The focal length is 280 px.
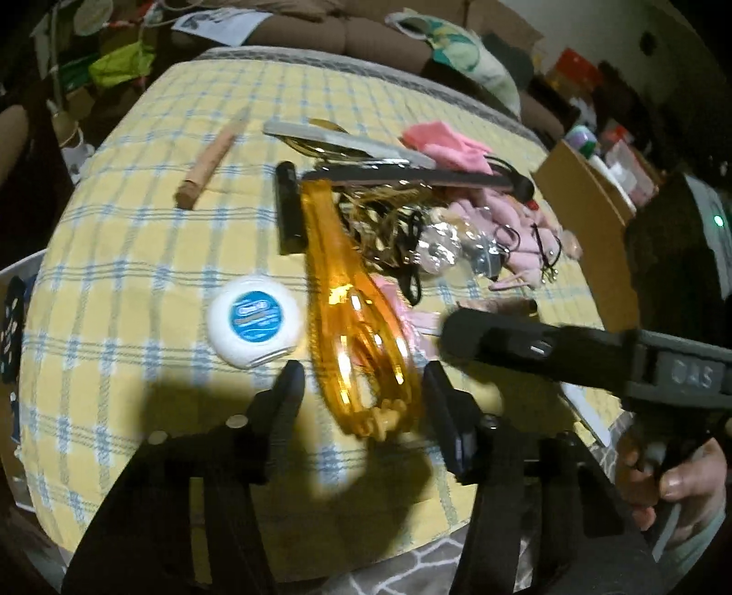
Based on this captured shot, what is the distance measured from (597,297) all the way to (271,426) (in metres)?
0.382

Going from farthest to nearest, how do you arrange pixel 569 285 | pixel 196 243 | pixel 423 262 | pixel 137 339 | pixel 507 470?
pixel 569 285 > pixel 423 262 > pixel 196 243 > pixel 137 339 > pixel 507 470

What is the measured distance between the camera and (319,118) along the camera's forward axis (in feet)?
0.790

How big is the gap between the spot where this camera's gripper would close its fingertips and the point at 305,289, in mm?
54

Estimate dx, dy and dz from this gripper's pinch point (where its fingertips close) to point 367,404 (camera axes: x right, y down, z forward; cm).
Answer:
(0.2, 2.0, 0.4)

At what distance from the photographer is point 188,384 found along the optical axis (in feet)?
0.359

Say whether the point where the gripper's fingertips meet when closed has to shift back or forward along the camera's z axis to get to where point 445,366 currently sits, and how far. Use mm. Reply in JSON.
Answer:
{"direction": "forward", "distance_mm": 28}

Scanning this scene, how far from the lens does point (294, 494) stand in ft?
0.335

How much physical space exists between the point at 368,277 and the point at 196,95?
0.285 meters

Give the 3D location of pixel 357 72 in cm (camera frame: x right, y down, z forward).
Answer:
(-1.0, -36.6, 35.7)

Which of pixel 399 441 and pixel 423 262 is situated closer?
pixel 399 441

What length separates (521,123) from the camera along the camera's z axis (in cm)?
88.4

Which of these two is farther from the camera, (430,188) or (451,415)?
(430,188)

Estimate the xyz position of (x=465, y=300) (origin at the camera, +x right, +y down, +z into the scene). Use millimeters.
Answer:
(70, 3, 186)

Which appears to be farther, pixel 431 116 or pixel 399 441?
pixel 431 116

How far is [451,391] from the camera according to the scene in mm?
94

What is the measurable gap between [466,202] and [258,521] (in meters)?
0.254

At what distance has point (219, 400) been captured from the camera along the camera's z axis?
112mm

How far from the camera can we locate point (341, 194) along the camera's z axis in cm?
18.8

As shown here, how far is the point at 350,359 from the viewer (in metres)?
0.121

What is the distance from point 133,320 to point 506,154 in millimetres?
501

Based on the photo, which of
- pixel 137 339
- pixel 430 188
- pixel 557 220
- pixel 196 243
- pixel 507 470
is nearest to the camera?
pixel 507 470

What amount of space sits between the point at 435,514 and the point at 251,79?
17.44 inches

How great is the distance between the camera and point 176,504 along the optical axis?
0.151ft

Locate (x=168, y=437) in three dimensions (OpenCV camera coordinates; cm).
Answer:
(-6.1, 4.4, 6.4)

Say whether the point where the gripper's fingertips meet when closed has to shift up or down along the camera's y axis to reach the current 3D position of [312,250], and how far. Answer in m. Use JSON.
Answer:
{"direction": "up", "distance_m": 0.058}
